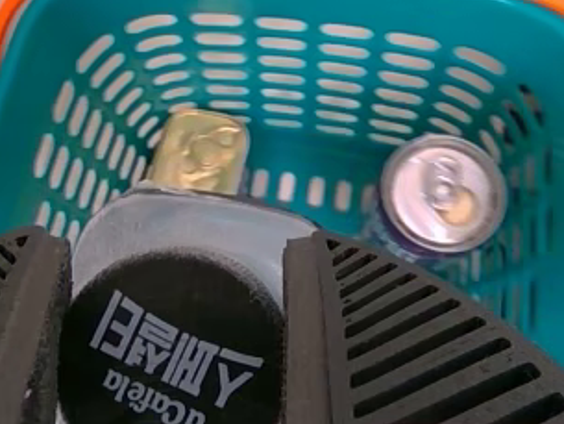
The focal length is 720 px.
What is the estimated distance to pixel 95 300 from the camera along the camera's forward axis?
0.114 m

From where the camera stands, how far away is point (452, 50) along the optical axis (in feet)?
1.195

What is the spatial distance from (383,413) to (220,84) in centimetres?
36.5

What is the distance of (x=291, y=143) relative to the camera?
0.492 metres

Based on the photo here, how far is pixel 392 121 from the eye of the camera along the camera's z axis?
44.1 cm

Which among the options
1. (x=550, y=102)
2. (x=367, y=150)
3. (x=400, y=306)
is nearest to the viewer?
(x=400, y=306)

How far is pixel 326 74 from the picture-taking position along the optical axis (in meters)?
0.412

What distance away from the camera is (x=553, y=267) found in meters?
0.309

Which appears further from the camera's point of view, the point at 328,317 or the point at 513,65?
the point at 513,65

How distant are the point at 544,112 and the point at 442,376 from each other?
271 millimetres

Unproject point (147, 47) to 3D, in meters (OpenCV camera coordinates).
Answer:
(-0.074, -0.090, 0.388)

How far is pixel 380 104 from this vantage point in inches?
16.85

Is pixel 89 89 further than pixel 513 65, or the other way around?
pixel 89 89

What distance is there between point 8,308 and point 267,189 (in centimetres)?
39.1

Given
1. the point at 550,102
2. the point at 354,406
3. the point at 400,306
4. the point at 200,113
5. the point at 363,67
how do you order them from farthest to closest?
the point at 200,113 > the point at 363,67 > the point at 550,102 > the point at 400,306 > the point at 354,406

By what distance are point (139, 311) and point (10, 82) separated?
0.717 ft

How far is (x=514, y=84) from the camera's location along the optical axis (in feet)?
1.162

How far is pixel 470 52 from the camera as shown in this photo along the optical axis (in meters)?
0.360

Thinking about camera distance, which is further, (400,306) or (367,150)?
(367,150)

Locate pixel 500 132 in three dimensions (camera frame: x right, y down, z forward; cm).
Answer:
(11.2, -4.2, 38.1)

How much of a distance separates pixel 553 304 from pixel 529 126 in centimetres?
9.0

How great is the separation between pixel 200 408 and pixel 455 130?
0.338 meters

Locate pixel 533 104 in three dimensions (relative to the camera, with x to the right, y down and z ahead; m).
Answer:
(0.117, -0.051, 0.345)
